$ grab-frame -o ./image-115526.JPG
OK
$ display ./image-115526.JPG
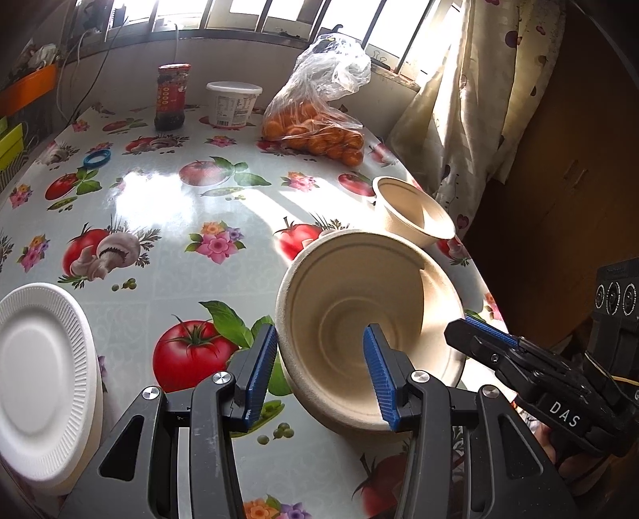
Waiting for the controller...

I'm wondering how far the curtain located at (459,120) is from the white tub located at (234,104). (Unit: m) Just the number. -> 0.539
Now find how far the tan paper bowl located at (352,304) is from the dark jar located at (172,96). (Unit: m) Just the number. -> 0.470
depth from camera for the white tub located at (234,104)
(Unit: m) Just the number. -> 0.374
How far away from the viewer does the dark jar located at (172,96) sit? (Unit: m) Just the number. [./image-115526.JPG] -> 0.309
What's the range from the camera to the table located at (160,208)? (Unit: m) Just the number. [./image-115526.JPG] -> 0.232
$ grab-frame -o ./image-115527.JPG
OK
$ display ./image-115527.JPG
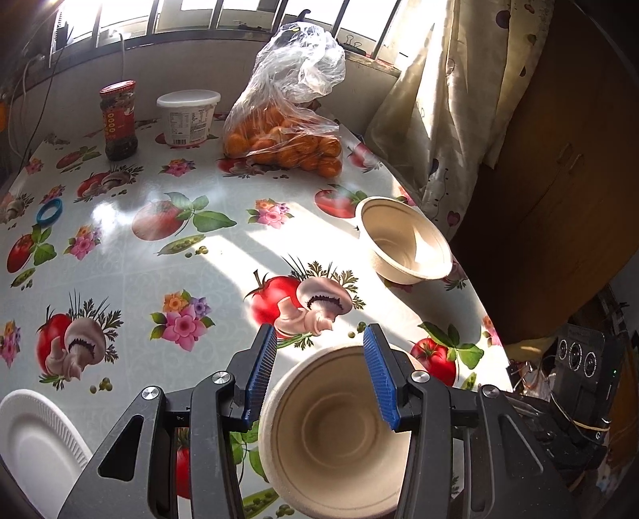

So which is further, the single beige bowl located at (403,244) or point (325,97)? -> point (325,97)
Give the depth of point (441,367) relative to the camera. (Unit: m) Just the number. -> 0.230
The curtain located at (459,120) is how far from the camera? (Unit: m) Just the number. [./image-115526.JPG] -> 0.469
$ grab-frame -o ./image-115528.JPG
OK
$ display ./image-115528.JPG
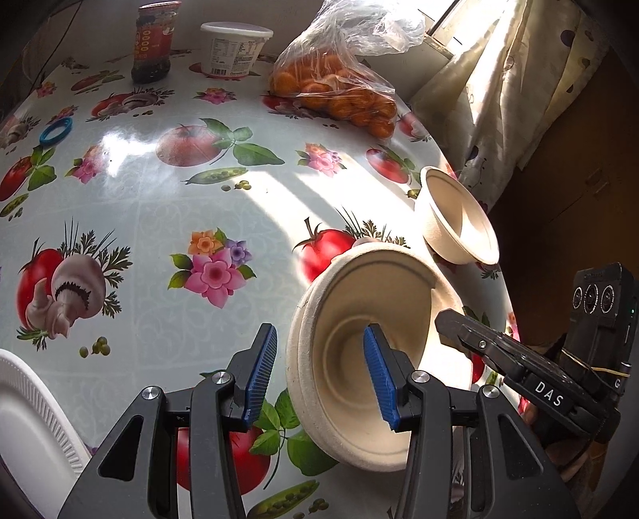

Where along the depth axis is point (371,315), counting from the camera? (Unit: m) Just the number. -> 0.166
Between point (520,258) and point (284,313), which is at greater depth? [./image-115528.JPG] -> point (520,258)
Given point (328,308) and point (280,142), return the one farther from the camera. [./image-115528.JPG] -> point (280,142)
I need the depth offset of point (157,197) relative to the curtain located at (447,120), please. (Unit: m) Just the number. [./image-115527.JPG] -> -0.175
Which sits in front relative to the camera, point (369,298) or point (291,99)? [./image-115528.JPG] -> point (369,298)
